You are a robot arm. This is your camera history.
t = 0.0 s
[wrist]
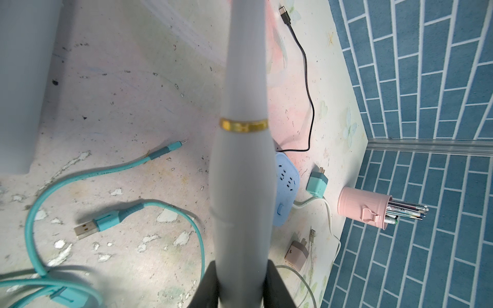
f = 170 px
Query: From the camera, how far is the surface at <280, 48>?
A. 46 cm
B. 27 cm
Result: B. 27 cm
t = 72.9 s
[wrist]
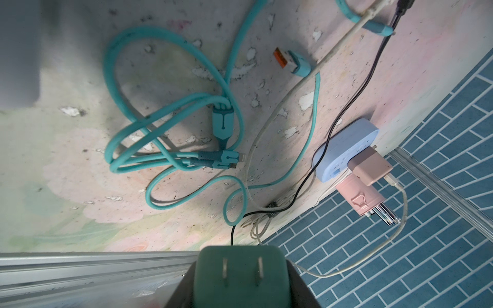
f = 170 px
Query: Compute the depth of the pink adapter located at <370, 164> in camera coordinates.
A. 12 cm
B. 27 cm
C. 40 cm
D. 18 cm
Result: B. 27 cm
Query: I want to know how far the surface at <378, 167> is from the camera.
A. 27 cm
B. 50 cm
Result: A. 27 cm
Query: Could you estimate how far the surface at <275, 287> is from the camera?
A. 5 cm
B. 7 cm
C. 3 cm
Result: B. 7 cm
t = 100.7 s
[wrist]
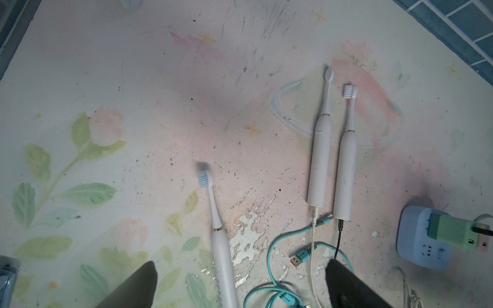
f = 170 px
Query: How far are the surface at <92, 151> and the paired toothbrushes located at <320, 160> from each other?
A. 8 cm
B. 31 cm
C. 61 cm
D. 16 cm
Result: B. 31 cm
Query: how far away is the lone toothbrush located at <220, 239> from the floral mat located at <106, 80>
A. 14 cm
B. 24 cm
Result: B. 24 cm
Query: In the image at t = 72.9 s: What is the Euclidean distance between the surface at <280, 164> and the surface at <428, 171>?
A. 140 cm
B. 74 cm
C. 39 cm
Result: B. 74 cm
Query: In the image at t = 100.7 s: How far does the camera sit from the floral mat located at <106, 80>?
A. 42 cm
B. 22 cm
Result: B. 22 cm
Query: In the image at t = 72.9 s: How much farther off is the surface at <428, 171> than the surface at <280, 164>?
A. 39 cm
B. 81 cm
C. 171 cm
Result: A. 39 cm
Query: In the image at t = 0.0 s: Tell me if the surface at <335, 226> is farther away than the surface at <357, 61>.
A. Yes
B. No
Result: A. Yes
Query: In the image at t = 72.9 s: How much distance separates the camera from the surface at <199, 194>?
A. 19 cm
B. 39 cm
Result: A. 19 cm
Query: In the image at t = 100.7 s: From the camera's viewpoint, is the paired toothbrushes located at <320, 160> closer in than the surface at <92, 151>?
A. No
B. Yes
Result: A. No
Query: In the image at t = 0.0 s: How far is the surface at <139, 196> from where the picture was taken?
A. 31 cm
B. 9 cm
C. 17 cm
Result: C. 17 cm
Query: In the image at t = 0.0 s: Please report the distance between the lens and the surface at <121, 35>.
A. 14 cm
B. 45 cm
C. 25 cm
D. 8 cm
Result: A. 14 cm
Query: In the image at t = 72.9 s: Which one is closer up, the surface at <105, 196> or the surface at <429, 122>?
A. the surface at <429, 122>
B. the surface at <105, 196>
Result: B. the surface at <105, 196>
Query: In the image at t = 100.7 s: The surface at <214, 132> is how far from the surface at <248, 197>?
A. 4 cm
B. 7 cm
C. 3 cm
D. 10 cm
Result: D. 10 cm
